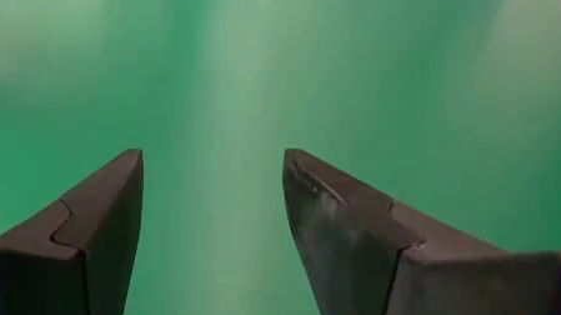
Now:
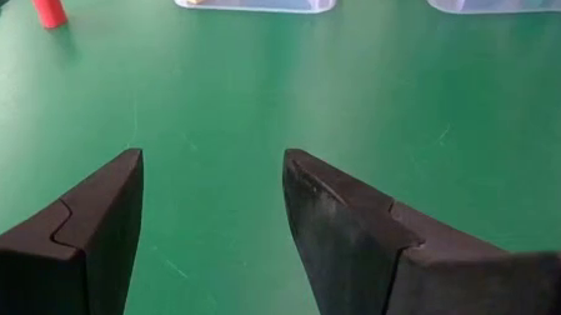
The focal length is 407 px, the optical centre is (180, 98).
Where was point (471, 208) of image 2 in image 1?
[358, 130]
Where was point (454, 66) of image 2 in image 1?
[356, 9]
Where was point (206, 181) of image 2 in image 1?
[127, 114]
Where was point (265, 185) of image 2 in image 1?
[182, 116]
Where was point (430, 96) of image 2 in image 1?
[333, 36]
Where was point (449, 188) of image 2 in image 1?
[342, 114]
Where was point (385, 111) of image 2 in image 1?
[294, 49]
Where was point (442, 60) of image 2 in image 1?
[347, 3]
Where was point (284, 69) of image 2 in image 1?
[204, 8]
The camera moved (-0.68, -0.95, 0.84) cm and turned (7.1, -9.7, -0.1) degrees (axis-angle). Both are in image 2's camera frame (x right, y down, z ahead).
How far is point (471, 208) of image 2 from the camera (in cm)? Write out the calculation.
Same point in image 1: (358, 130)
Lens distortion: small
With the camera's turn undone = (358, 130) rotated by (-7.1, 9.7, 0.1) degrees = (452, 188)
Shift in y = 188 - 208 = -20 px
Pixels from centre = 188 - 98 = 90 px
Depth = (focal length * move down - pixels from centre * move ahead) / shift = (407 * (-0.95) - 90 * 0.84) / (-20) = (-386.65 - 75.6) / (-20) = -462.25 / (-20) = 23.1 cm
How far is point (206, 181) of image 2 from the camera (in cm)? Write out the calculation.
Same point in image 1: (127, 114)
Lens distortion: small
With the camera's turn undone = (127, 114) rotated by (-7.1, 9.7, 0.1) degrees = (196, 165)
Shift in y = 165 - 181 = -16 px
Pixels from centre = 165 - 98 = 67 px
Depth = (focal length * move down - pixels from centre * move ahead) / shift = (407 * (-0.95) - 67 * 0.84) / (-16) = (-386.65 - 56.28) / (-16) = -442.93 / (-16) = 27.7 cm
